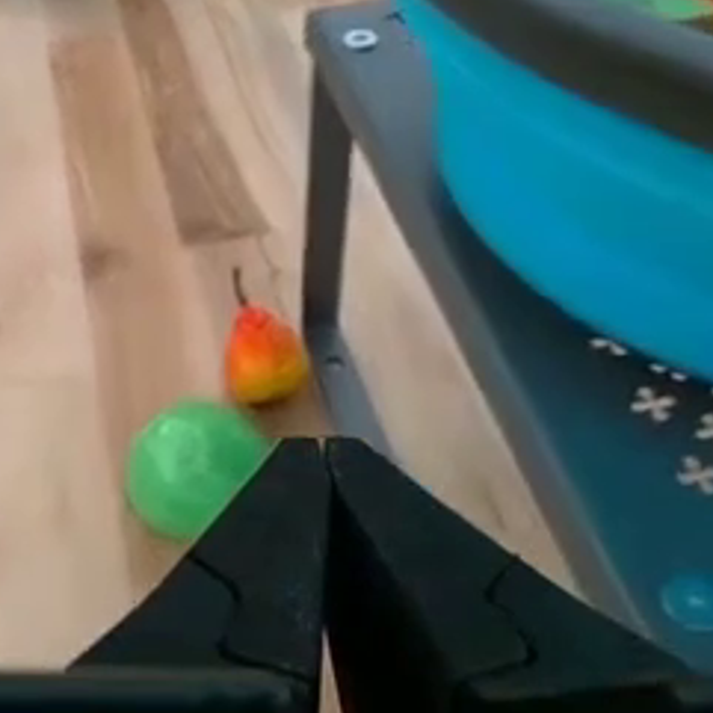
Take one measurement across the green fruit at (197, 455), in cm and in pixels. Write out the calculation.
Actual span ≈ 4.6 cm
Opposite edges: (139, 514), (239, 414)
Span in the image = √((239 − 139)² + (514 − 414)²) = 141 px
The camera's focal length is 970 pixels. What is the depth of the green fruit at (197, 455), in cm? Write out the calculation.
Distance = focal length × actual span ÷ span in the image = 970 × 4.6 ÷ 141 = 31.6 cm
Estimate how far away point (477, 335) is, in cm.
18.9
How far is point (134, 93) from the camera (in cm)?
50.1
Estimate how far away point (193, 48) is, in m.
0.530
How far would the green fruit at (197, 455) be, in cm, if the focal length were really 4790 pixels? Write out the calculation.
Distance = focal length × actual span ÷ span in the image = 4790 × 4.6 ÷ 141 = 156.3 cm
